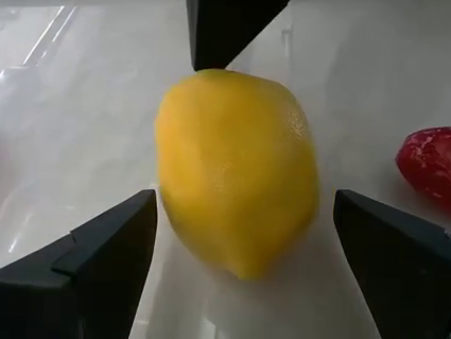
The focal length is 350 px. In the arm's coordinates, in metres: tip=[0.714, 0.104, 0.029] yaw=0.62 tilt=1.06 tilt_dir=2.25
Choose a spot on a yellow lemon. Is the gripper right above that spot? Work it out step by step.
Yellow lemon: at (235, 169)
Where the gripper would land: (248, 211)
Offset right in the picture ≈ -0.002 m
Offset up in the picture ≈ -0.003 m
Picture right, in the arm's axes = (cos(yaw), sin(yaw)) = (cos(0.62), sin(0.62)) = (0.814, 0.581)
Picture up, in the arm's axes = (-sin(yaw), cos(yaw)) = (-0.581, 0.814)
Move = offset right × picture right + offset up × picture up = -0.002 × (0.814, 0.581) + (-0.003) × (-0.581, 0.814) = (0.000, -0.004) m
New position = tip + move = (0.714, 0.104) + (0.000, -0.004) = (0.714, 0.100) m
Distance to move = √(0.000² + (-0.004)²) = 0.004 m
Lined up (within 0.02 m)? 0.004 < 0.02, so yes
